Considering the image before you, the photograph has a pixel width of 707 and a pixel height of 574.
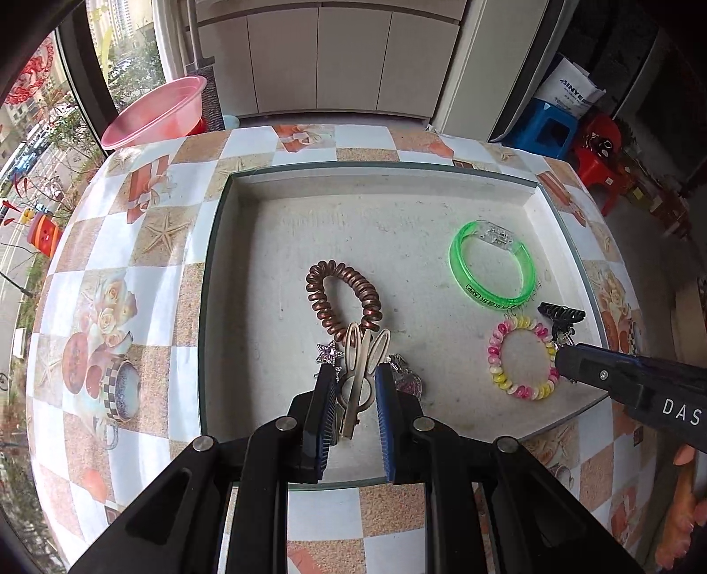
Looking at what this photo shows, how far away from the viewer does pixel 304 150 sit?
247 mm

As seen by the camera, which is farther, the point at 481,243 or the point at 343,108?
the point at 343,108

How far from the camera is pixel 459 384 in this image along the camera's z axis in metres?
0.165

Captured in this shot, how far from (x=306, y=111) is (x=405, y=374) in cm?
137.5

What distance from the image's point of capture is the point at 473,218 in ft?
0.733

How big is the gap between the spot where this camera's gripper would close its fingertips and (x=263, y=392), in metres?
0.065

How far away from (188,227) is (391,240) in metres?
0.175

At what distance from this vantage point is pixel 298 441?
2.75 inches

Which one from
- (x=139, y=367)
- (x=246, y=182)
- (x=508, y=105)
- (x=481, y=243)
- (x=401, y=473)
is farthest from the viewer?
(x=508, y=105)

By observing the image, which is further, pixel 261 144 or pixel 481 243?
pixel 261 144

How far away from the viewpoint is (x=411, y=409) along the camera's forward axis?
0.085 m

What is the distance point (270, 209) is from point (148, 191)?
0.152 meters

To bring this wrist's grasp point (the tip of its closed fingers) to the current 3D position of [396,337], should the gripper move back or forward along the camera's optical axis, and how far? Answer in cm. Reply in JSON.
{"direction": "forward", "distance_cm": 4.3}

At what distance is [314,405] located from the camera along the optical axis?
81mm

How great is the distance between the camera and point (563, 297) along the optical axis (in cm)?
20.1

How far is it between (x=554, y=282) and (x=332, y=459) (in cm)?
23.8

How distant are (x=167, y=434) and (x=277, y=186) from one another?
205 mm

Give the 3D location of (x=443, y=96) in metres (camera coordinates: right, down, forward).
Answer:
(0.414, -0.975, 0.971)

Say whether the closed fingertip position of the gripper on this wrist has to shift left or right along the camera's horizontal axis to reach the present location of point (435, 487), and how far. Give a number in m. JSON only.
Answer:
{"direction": "right", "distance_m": 0.018}

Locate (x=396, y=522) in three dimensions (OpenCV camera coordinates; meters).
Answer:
(0.025, 0.139, 0.129)

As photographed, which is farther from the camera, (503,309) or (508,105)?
(508,105)

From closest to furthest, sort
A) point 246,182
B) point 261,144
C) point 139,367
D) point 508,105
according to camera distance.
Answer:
point 139,367
point 246,182
point 261,144
point 508,105

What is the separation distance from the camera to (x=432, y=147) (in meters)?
0.267

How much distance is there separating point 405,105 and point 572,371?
1.391 meters

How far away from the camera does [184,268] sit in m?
0.184

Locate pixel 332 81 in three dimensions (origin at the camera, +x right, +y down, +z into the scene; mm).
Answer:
(-107, -999, 936)

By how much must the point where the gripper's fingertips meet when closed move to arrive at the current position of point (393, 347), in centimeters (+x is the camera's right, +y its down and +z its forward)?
(2.3, -0.6, 4.0)
